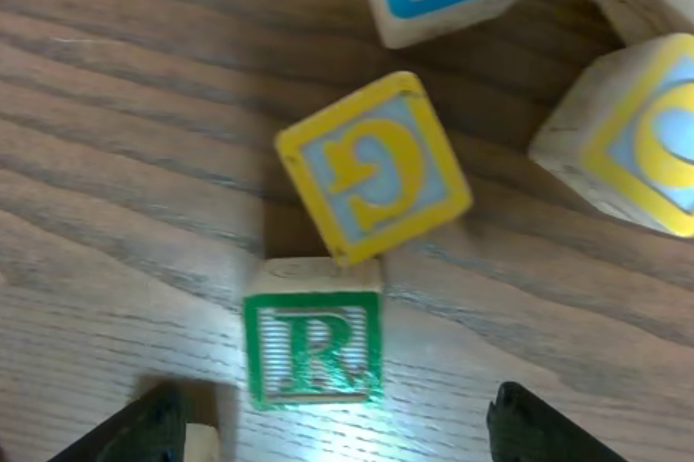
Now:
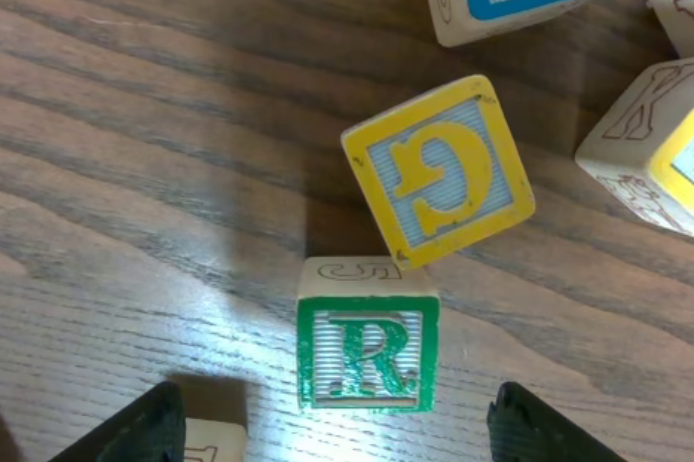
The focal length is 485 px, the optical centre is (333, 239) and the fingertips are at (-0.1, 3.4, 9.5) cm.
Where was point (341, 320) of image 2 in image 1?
[286, 316]
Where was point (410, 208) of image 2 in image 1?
[346, 204]
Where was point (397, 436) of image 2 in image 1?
[367, 436]
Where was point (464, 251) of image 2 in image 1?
[419, 249]
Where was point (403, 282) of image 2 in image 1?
[349, 279]
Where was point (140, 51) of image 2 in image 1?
[102, 66]
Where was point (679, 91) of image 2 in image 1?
[610, 79]
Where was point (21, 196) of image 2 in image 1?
out of view
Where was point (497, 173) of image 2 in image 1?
[429, 167]
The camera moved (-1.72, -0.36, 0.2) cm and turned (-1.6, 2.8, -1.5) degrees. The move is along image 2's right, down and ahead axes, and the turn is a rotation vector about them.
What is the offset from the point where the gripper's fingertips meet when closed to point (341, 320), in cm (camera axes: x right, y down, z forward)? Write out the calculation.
In image 1: (286, 316)
Lens distortion: small
With the camera's turn undone = (286, 316) rotated by (1.6, -2.8, 1.5) degrees = (260, 301)
Shift in x = 260 - 341 = -81 px
Pixels from centre = 260 - 333 = -73 px
Depth = (focal length · move right - pixels from centre · move ahead) / shift = (485 · (-1.72) - (-73) · 0.2) / (-81) = (-834.2 - (-14.6)) / (-81) = -819.6 / (-81) = 10.1 cm
Right of the camera = (x - centre x) · depth / focal length = (341 - 333) · 10.1 / 485 = 0.2 cm
Down from the camera = (y - centre y) · depth / focal length = (320 - 239) · 10.1 / 485 = 1.7 cm
Offset = (right, down, depth) - fingertips = (0.2, 1.7, 10.1) - (-0.1, 3.4, 9.5) = (0.3, -1.7, 0.6) cm
Between the fingers? maybe
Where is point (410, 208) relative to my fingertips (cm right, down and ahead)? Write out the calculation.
In image 1: (346, 204)
Lens distortion: small
With the camera's turn undone = (346, 204) rotated by (1.6, -2.8, 1.5) degrees = (323, 190)
Shift in x = 323 - 410 = -87 px
Pixels from centre = 323 - 333 = -10 px
Depth = (focal length · move right - pixels from centre · move ahead) / shift = (485 · (-1.72) - (-10) · 0.2) / (-87) = (-834.2 - (-2)) / (-87) = -832.2 / (-87) = 9.6 cm
Right of the camera = (x - centre x) · depth / focal length = (410 - 333) · 9.6 / 485 = 1.5 cm
Down from the camera = (y - centre y) · depth / focal length = (208 - 239) · 9.6 / 485 = -0.6 cm
Offset = (right, down, depth) - fingertips = (1.5, -0.6, 9.6) - (-0.1, 3.4, 9.5) = (1.6, -4.0, 0.1) cm
Between the fingers? no
